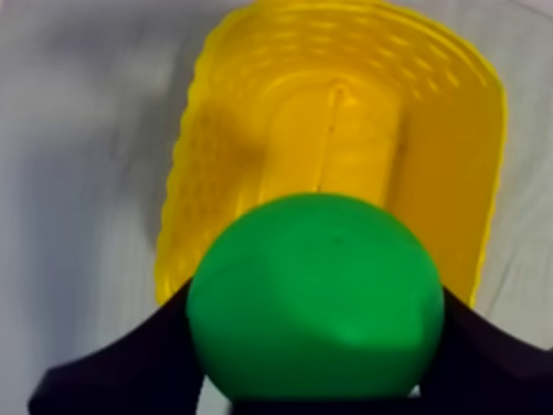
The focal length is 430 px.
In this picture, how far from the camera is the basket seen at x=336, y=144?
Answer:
333 mm.
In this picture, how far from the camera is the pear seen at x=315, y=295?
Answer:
92 mm.
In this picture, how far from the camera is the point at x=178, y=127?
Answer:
350 mm.
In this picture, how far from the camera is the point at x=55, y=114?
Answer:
351 mm.
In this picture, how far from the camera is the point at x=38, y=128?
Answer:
352 mm.
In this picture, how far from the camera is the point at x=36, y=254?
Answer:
355 mm.
